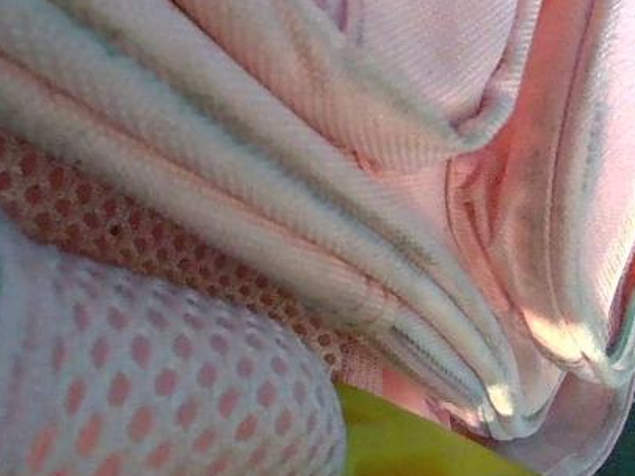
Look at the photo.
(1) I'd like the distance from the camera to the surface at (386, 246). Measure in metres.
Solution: 0.09
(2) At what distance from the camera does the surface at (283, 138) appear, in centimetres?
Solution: 7
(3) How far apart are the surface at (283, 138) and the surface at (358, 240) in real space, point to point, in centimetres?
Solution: 2
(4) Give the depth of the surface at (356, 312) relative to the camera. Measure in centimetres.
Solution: 9
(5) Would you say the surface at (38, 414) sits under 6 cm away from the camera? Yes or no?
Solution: yes
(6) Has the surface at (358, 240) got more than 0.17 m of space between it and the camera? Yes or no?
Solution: no
